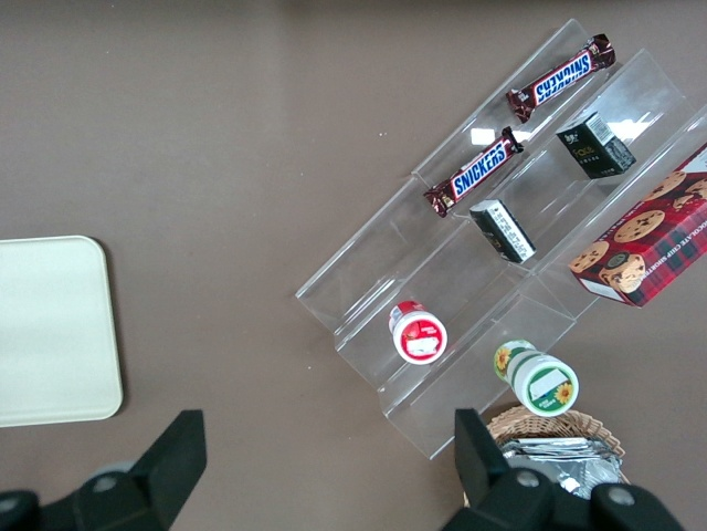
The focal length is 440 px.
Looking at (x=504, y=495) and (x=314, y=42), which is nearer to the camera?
(x=504, y=495)

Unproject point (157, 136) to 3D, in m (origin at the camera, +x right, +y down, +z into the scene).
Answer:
(-0.262, -0.162, 0.569)

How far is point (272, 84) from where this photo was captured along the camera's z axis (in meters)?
0.567

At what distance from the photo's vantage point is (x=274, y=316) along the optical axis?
60.4 cm

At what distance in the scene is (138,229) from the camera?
582mm

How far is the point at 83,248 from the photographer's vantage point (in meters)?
0.577

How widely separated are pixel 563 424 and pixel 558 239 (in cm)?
25.5

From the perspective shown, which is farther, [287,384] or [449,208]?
[287,384]

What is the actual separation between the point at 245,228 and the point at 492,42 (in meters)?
0.405

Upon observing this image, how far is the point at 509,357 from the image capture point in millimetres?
455

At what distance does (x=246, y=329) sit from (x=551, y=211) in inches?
17.53

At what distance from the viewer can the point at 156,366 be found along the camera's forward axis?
0.607 m

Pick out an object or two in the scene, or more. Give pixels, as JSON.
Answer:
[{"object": "cream tray", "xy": [51, 333]}]

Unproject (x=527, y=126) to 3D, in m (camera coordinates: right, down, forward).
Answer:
(0.218, -0.177, 0.575)

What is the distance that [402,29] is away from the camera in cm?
56.8

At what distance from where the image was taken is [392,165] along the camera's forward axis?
23.12 inches

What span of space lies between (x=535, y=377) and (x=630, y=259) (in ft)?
0.427

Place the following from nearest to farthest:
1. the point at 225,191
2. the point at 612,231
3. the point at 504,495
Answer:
the point at 504,495 < the point at 612,231 < the point at 225,191
